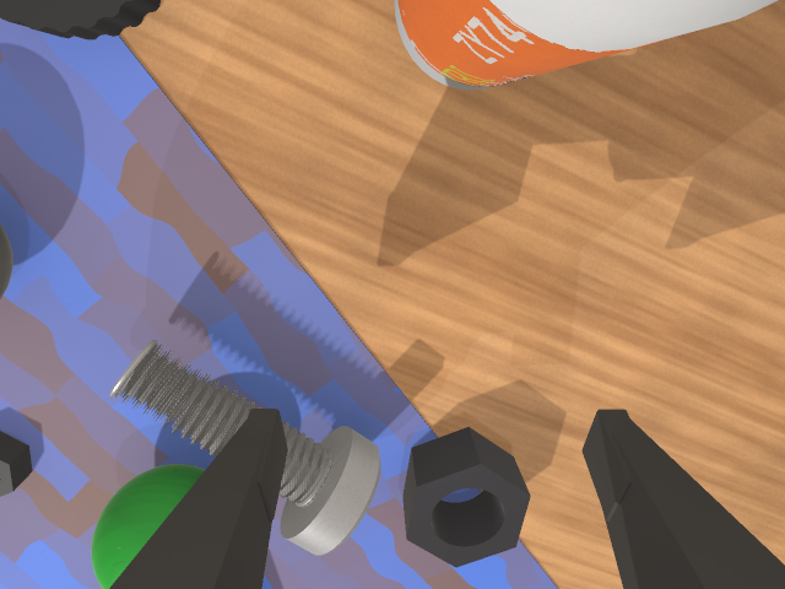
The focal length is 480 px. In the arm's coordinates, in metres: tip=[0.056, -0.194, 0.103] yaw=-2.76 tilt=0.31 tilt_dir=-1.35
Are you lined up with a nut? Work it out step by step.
Nut: pixel (470, 518)
Going straight down, the gripper lands at: (418, 349)
Gap right in the picture ≈ 0.019 m
Gap up in the picture ≈ -0.065 m
Picture right, in the arm's axes = (cos(yaw), sin(yaw)) = (cos(-2.76), sin(-2.76)) = (-0.928, -0.372)
Picture up, in the arm's axes = (-sin(yaw), cos(yaw)) = (0.372, -0.928)
Move = gap right × picture right + gap up × picture up = 0.019 × (-0.928, -0.372) + (-0.065) × (0.372, -0.928) = (-0.042, 0.053) m
Goal = tip + move = (0.056, -0.194) + (-0.042, 0.053) = (0.014, -0.141) m
Distance to move = √((-0.042)² + 0.053²) = 0.068 m
Lined up (within 0.02 m)? 0.068 ≥ 0.02, so no
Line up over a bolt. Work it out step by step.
Bolt: pixel (309, 471)
Going straight down, the gripper lands at: (418, 349)
Gap right in the picture ≈ -0.035 m
Gap up in the picture ≈ -0.029 m
Picture right, in the arm's axes = (cos(yaw), sin(yaw)) = (cos(-2.76), sin(-2.76)) = (-0.928, -0.372)
Picture up, in the arm's axes = (-sin(yaw), cos(yaw)) = (0.372, -0.928)
Move = gap right × picture right + gap up × picture up = -0.035 × (-0.928, -0.372) + (-0.029) × (0.372, -0.928) = (0.022, 0.040) m
Goal = tip + move = (0.056, -0.194) + (0.022, 0.040) = (0.078, -0.154) m
Distance to move = √(0.022² + 0.040²) = 0.046 m
Lined up before moving (within 0.02 m)? 0.046 ≥ 0.02, so no
